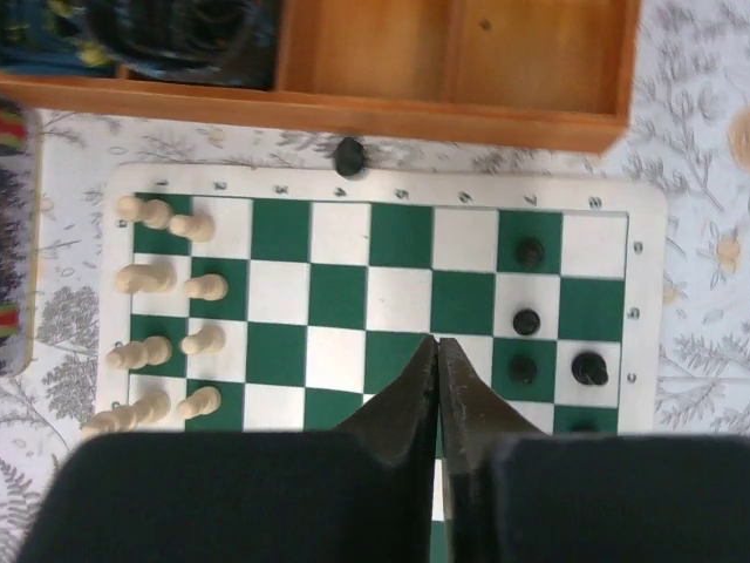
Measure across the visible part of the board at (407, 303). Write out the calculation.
True size ≈ 33.4 cm
Edges: (103, 295), (660, 311)
Apparent size = √((660 - 103)² + (311 - 295)²) = 557 px
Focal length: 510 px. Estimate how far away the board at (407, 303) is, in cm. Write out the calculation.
Distance = focal length · true size / apparent size = 510 · 33.4 / 557 = 30.6 cm
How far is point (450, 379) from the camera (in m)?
0.106
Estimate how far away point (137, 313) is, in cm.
30.7
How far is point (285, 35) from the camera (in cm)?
25.1
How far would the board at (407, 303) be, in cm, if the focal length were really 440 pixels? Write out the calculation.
Distance = focal length · true size / apparent size = 440 · 33.4 / 557 = 26.4 cm
